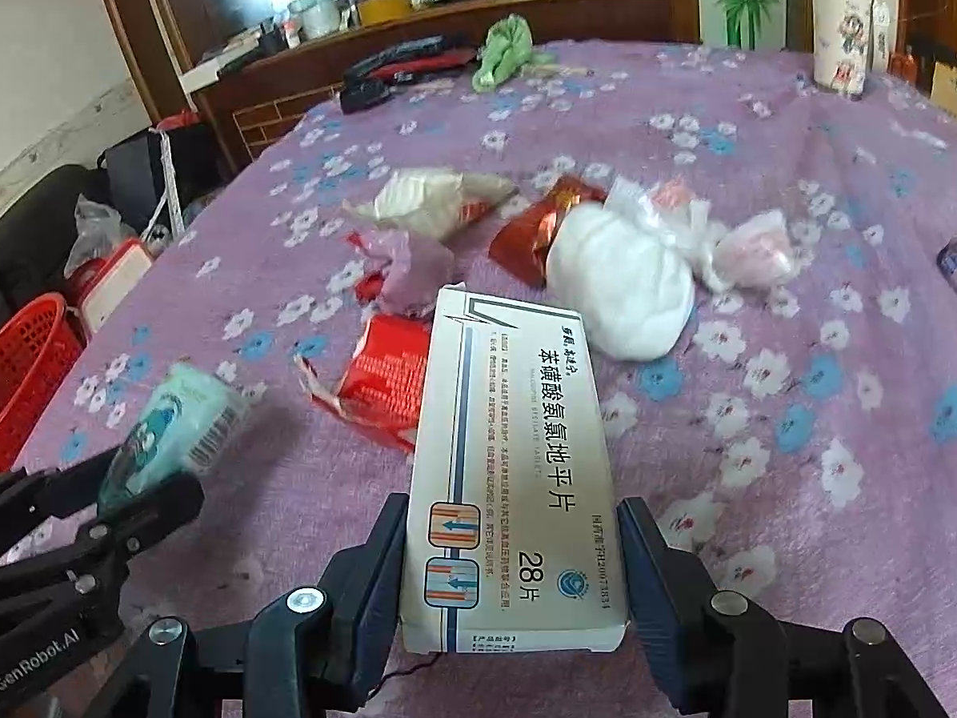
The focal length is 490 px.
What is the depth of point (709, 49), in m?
0.572
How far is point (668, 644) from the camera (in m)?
0.073
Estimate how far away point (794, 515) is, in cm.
14.8
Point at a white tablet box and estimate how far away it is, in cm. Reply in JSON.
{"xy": [514, 561], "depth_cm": 10.4}
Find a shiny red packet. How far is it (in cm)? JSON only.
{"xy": [523, 243], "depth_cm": 24.5}
